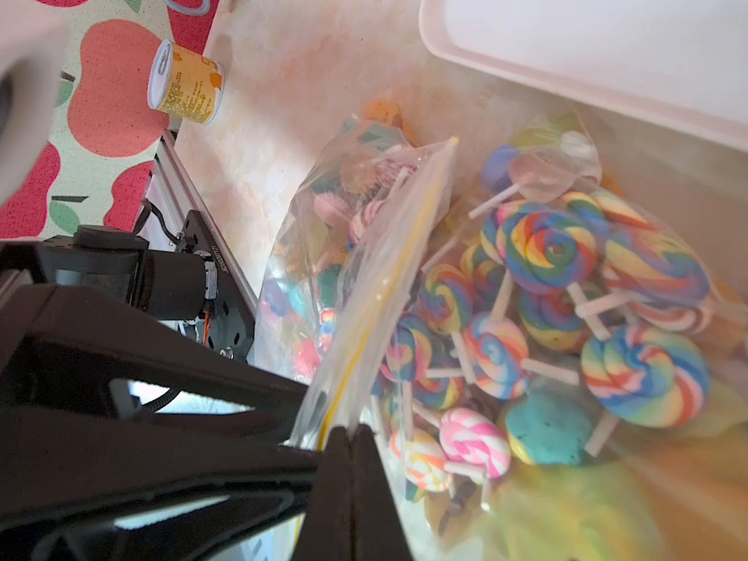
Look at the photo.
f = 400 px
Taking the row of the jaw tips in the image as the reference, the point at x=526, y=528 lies below it.
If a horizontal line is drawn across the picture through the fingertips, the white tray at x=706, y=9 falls above it.
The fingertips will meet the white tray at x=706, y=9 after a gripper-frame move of 12.8cm to the right, 8.9cm up and 9.7cm forward.
